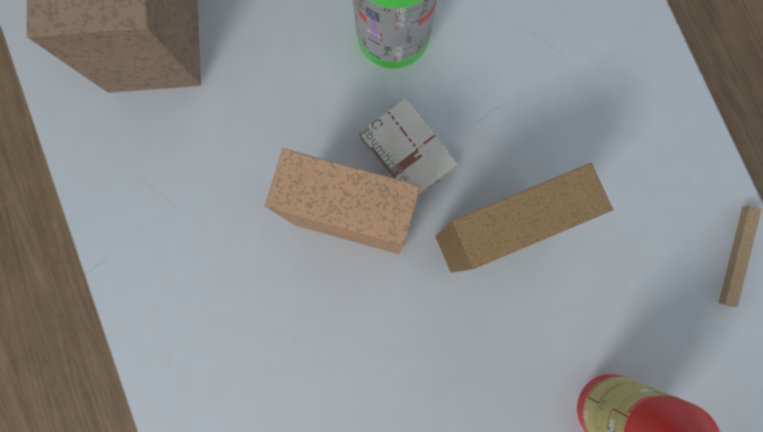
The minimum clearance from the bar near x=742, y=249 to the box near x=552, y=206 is 13.2 centimetres.
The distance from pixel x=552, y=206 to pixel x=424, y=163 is 13.0 centimetres.
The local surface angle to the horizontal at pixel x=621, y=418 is 90 deg.
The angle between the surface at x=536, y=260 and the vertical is 90 deg.
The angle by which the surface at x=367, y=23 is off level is 90 deg.
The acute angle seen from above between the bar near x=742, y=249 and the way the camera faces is 20 deg.
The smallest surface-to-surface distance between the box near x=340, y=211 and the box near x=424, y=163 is 0.5 centimetres.
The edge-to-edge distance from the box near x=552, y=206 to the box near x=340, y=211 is 2.2 centimetres.
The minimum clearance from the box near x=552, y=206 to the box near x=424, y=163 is 3.2 centimetres.
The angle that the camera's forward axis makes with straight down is 6 deg.
